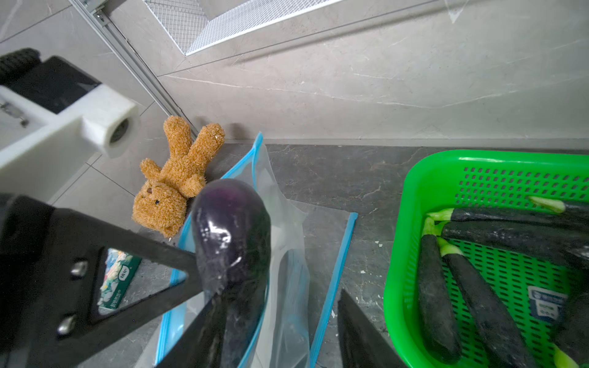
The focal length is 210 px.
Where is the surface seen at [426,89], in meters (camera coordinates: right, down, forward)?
(0.257, -0.160, 0.370)

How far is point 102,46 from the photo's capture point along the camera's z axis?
55.0cm

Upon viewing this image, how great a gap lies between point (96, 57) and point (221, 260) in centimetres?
73.0

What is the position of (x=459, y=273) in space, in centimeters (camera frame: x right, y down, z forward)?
(22.2, 10.5, 26.0)

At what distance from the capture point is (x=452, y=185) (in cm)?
30.2

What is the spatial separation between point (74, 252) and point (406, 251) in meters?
0.285

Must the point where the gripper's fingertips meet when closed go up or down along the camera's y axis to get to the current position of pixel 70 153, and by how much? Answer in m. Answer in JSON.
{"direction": "up", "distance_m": 0.066}

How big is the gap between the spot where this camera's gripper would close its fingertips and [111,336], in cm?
8.4

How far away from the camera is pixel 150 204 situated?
0.503m

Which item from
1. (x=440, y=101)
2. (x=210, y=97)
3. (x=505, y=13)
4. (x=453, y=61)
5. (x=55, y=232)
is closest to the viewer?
(x=55, y=232)

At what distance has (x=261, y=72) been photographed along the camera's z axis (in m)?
0.482

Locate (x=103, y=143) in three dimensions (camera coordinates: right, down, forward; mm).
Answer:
(-103, -22, 118)

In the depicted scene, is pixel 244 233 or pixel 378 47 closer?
pixel 244 233

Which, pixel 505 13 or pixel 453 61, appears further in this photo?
pixel 453 61

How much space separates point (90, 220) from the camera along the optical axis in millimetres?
100

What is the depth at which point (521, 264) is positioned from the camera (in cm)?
26.4

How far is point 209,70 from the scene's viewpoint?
21.18 inches

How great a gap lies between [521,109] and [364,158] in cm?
25.0

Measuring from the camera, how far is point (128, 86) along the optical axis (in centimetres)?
60.7

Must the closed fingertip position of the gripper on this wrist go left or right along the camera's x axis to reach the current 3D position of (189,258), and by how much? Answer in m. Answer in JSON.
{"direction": "left", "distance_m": 0.058}

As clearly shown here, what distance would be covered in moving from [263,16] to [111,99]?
257 millimetres

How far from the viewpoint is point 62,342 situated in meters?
0.087

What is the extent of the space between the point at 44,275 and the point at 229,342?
82 mm

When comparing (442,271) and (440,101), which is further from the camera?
(440,101)

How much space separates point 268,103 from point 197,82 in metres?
0.223

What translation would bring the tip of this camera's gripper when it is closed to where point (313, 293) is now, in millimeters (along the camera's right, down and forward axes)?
(48, 117, 243)

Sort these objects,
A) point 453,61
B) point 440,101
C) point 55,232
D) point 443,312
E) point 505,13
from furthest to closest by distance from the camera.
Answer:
point 440,101 > point 453,61 > point 505,13 > point 443,312 > point 55,232
